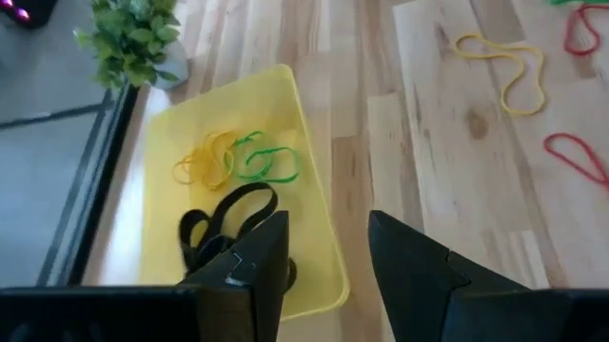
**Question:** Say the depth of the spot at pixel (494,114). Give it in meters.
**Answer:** around 0.312 m

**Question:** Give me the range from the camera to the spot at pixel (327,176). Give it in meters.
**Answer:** around 0.341 m

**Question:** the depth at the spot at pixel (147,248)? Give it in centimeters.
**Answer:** around 31.1 cm

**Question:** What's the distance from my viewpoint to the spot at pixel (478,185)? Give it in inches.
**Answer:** around 11.4 in

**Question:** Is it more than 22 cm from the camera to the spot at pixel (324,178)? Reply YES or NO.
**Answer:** YES

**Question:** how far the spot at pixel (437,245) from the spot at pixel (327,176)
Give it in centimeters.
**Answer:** around 26.4 cm

